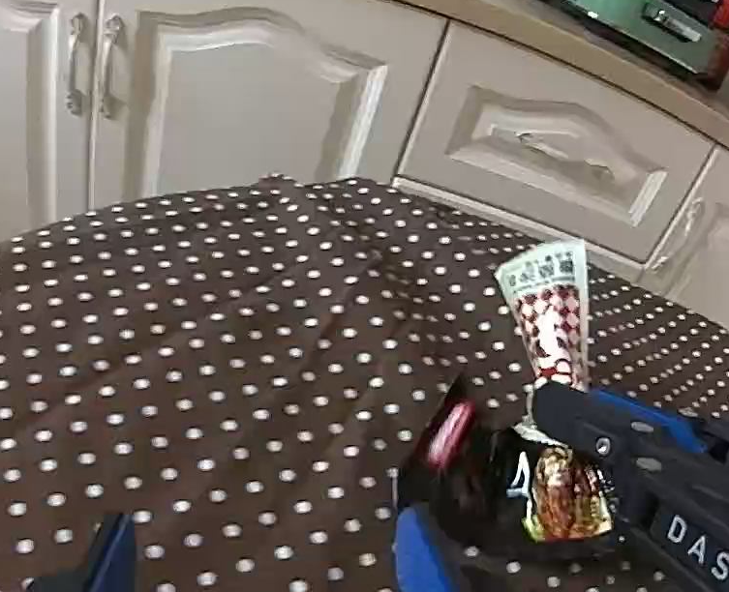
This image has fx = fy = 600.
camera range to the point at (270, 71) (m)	0.68
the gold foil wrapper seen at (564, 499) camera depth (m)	0.18
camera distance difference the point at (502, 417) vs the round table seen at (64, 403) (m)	0.06
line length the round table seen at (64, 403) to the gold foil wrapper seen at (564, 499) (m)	0.17
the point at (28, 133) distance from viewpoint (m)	0.71
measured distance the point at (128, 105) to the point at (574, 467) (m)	0.70
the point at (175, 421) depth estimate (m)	0.18
